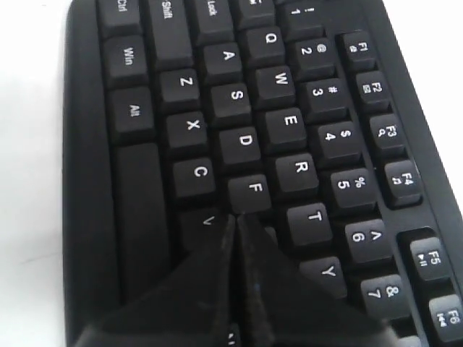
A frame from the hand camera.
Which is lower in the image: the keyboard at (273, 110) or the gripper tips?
The gripper tips.
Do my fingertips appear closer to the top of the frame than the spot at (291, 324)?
Yes.
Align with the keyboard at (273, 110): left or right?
Right.
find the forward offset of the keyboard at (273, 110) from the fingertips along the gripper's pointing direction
Approximately 0.04 m.
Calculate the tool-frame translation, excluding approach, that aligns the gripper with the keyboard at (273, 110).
Right: 0.02 m, then up: 0.04 m.
